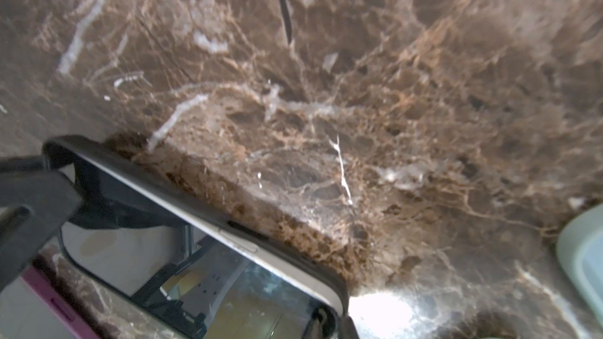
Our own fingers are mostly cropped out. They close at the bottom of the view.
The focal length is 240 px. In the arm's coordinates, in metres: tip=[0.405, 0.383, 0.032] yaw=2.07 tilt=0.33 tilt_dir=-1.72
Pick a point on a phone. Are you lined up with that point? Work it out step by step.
Phone: pixel (230, 287)
Going straight down, the gripper lands at: (329, 327)
Error right in the image ≈ -0.049 m
Error up in the image ≈ 0.006 m
Image right, in the arm's axes = (cos(yaw), sin(yaw)) = (cos(2.07), sin(2.07)) = (-0.479, 0.878)
Image up, in the arm's axes = (-sin(yaw), cos(yaw)) = (-0.878, -0.479)
Move = error right × image right + error up × image up = -0.049 × (-0.479, 0.878) + 0.006 × (-0.878, -0.479) = (0.018, -0.046) m
Goal = tip + move = (0.405, 0.383) + (0.018, -0.046) = (0.423, 0.337) m
Distance to move = √(0.018² + (-0.046)²) = 0.049 m
Lined up (within 0.02 m)? 0.049 ≥ 0.02, so no
